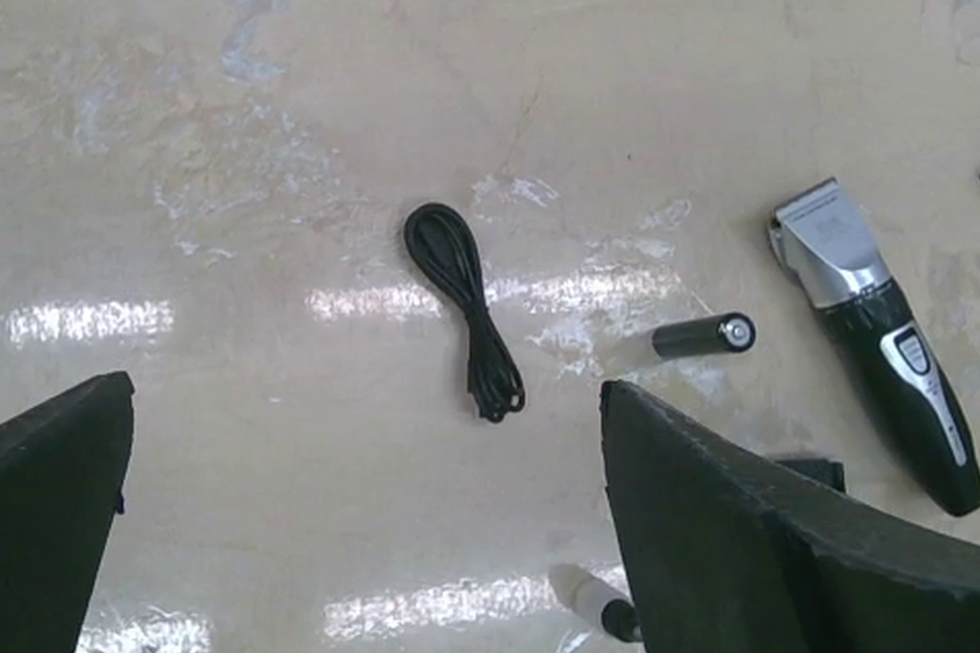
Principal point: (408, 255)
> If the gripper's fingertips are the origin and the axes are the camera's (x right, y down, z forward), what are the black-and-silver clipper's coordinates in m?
(0.217, -0.032, 0.255)
